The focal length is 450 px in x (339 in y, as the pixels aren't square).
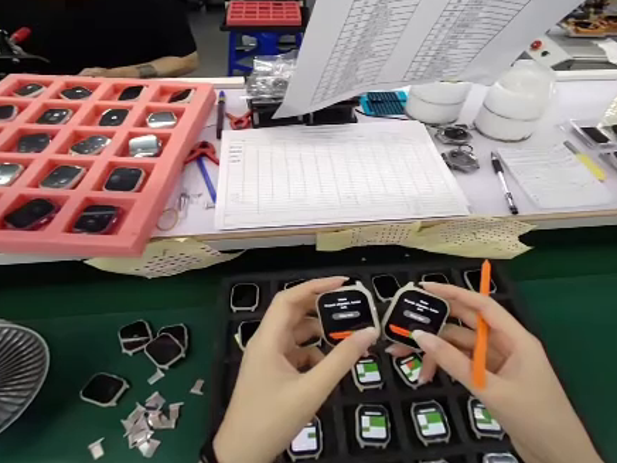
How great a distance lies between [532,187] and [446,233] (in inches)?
5.62

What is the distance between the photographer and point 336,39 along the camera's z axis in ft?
0.668

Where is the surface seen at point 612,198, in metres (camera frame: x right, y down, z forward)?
(0.392, -0.054, 0.566)

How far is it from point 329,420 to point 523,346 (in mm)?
385

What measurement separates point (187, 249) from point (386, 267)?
1.106 feet

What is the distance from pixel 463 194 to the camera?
1.851 feet

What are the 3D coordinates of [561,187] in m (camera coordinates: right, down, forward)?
(0.332, -0.074, 0.574)

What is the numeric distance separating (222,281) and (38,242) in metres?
0.291

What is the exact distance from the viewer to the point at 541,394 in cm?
28.7

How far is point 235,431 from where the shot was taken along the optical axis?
29.8 cm

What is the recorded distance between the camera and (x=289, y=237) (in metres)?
0.544

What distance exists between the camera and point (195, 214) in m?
0.546

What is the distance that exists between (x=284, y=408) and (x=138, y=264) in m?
0.373

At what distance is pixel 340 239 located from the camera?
561 mm

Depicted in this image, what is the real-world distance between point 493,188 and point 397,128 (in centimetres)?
18.4

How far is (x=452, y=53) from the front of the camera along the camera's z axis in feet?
0.941

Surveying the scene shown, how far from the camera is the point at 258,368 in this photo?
1.010ft

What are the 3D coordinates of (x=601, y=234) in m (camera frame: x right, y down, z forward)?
(0.478, 0.006, 0.739)
